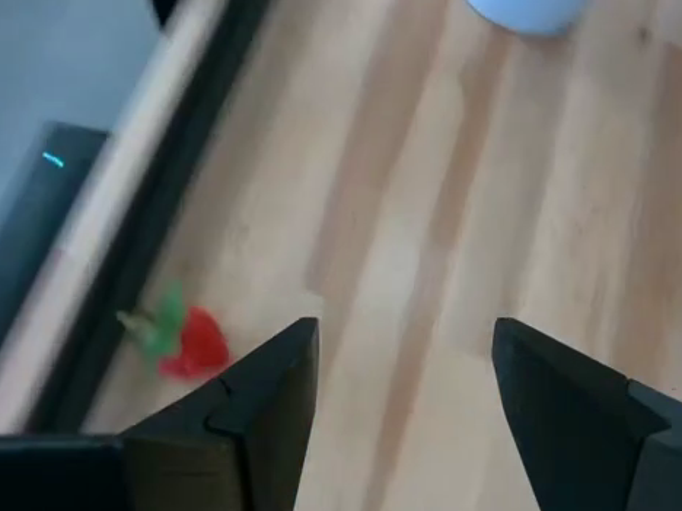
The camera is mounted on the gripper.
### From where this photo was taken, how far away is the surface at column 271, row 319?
Approx. 236 mm.

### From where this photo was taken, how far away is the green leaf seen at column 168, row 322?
Approx. 230 mm.

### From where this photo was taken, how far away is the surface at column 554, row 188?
Approx. 268 mm.

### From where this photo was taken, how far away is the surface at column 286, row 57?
Approx. 267 mm.

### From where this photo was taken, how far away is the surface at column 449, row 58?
Approx. 279 mm.

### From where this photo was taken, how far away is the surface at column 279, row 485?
Approx. 74 mm.

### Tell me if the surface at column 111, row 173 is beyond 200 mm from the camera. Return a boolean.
True

